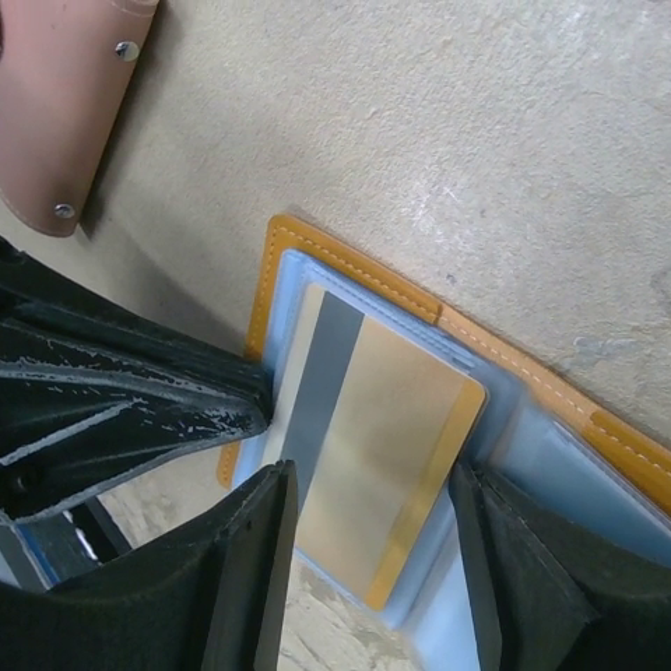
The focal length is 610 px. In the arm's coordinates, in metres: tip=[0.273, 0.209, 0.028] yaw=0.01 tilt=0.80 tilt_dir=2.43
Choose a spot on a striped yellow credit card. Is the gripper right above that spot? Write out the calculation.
Striped yellow credit card: pixel (376, 404)
Where the gripper would land: (412, 468)
Error right in the picture ≈ -0.011 m
Error up in the picture ≈ 0.016 m
Picture right, in the arm's axes = (cos(yaw), sin(yaw)) = (cos(0.01), sin(0.01)) = (1.000, 0.010)
Picture up, in the arm's axes = (-sin(yaw), cos(yaw)) = (-0.010, 1.000)
Move = error right · picture right + error up · picture up = -0.011 · (1.000, 0.010) + 0.016 · (-0.010, 1.000) = (-0.011, 0.016) m
Target = tip + move = (0.273, 0.209) + (-0.011, 0.016) = (0.262, 0.225) m
Distance to move = √((-0.011)² + 0.016²) = 0.019 m
Lined up (within 0.02 m)? 0.019 < 0.02, so yes
